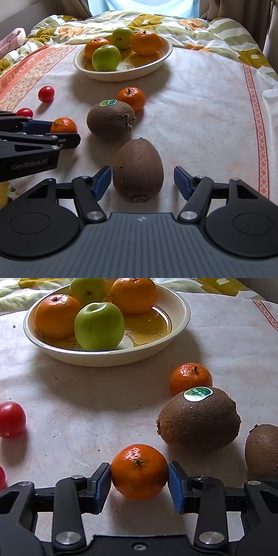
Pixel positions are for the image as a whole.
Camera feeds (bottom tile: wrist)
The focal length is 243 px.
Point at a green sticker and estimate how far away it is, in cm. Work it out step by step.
Pixel: (198, 393)
Edge pixels: (183, 396), (212, 392)
Size in the image = √((212 - 183)² + (396 - 392)²) = 29 px
Actual size ≈ 2.2 cm
Distance from the camera = focal length · actual size / size in the image = 243 · 2.2 / 29 = 18.4 cm
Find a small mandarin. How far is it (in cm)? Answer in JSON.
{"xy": [139, 471], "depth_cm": 13.5}
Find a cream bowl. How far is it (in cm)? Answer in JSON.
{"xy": [176, 313], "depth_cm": 28.5}
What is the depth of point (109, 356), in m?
0.21
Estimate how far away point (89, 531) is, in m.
0.15
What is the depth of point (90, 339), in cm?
22.2
